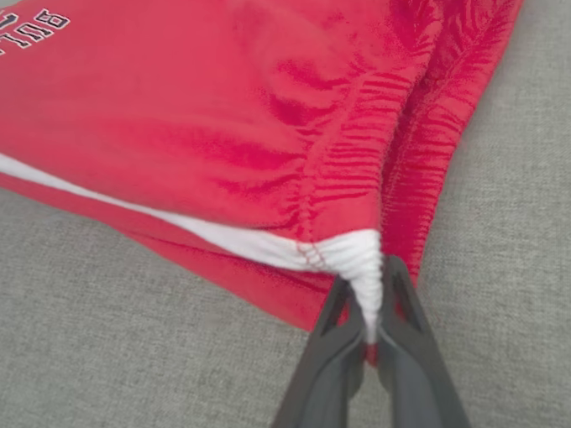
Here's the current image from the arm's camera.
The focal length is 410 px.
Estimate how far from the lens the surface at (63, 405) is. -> around 15.2 cm
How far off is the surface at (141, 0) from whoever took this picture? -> around 23.2 cm
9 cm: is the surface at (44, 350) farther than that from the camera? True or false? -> true
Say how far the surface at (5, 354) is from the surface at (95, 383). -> around 4.9 cm
